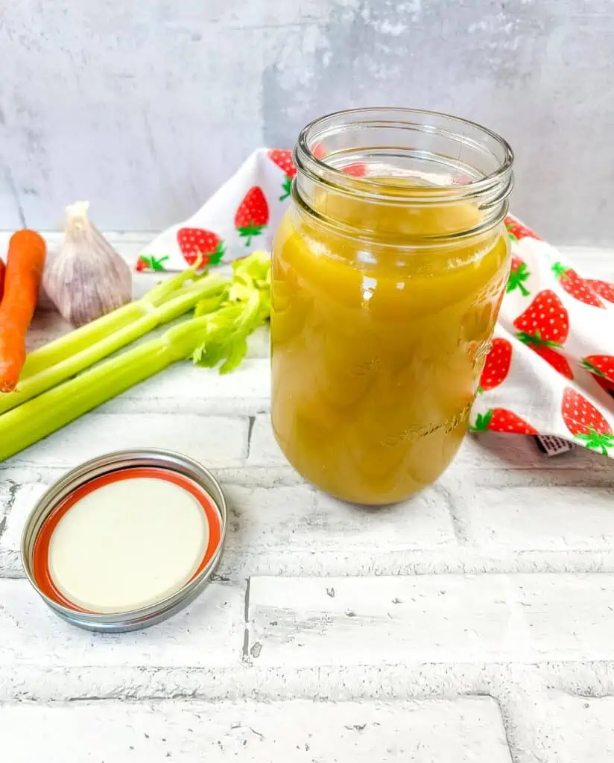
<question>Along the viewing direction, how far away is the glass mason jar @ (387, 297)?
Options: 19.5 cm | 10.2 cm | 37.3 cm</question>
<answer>37.3 cm</answer>
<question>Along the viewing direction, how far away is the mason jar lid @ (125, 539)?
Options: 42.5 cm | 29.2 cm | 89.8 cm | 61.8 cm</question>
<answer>42.5 cm</answer>
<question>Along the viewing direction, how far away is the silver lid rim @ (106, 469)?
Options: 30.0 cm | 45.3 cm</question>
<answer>45.3 cm</answer>
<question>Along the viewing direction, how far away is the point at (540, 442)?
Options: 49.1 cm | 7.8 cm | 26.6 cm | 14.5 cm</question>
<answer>49.1 cm</answer>
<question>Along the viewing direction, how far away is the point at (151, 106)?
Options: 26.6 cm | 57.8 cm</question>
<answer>57.8 cm</answer>
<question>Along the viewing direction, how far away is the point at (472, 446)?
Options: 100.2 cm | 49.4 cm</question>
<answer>49.4 cm</answer>
